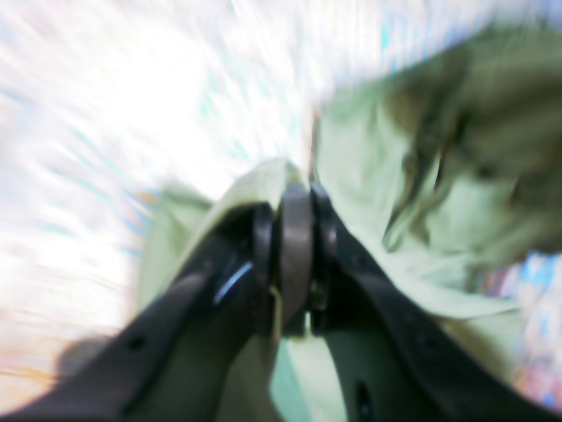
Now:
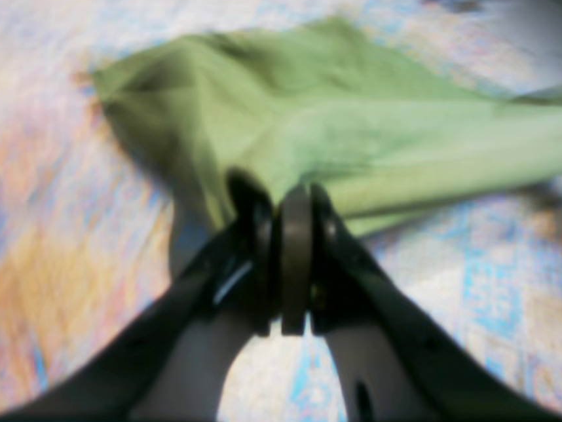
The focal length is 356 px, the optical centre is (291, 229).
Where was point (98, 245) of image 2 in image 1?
out of view
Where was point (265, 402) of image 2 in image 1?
out of view
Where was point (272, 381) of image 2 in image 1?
out of view
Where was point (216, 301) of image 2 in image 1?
on the gripper
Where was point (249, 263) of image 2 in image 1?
on the gripper
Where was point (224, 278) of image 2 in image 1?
on the gripper
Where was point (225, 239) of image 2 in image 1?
on the gripper
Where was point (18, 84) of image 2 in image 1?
out of view
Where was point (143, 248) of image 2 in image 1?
out of view
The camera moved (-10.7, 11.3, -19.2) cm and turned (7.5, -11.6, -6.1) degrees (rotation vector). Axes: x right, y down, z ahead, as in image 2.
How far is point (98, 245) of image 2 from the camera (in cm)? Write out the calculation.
Same point in image 1: out of view, so can't triangulate
Estimated depth ~ 30.9 cm
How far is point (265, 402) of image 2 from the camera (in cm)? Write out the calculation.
Same point in image 1: out of view, so can't triangulate
Estimated depth ~ 30.1 cm
